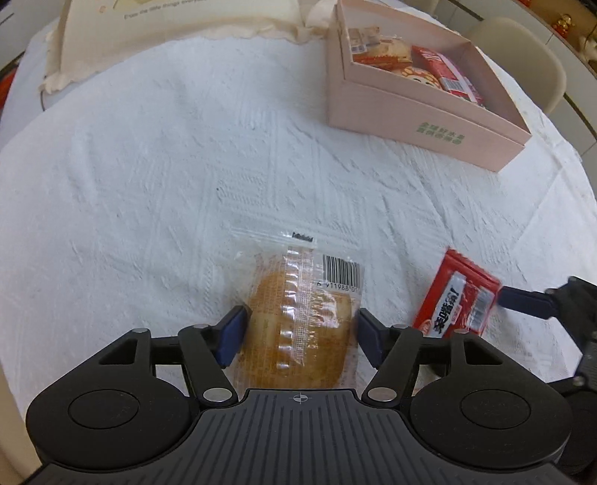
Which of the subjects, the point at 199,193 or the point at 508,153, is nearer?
the point at 199,193

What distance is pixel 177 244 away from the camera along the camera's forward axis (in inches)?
6.36

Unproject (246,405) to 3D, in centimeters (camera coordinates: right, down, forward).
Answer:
(-1.2, 3.7, 5.7)

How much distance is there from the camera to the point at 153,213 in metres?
0.166

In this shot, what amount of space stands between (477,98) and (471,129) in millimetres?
112

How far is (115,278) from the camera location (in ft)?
0.484

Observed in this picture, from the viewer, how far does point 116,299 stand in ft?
0.470

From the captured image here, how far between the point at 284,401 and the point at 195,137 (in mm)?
194

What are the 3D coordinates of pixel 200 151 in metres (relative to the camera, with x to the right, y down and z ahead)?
(-0.072, -0.071, 0.188)

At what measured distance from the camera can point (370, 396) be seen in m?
0.062

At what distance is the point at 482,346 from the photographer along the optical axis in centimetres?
7.3

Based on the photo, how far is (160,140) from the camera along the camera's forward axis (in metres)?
0.187

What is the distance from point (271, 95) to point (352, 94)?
7.6 cm

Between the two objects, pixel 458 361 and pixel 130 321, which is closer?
pixel 458 361

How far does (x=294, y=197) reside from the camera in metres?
0.185

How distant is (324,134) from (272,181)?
64mm
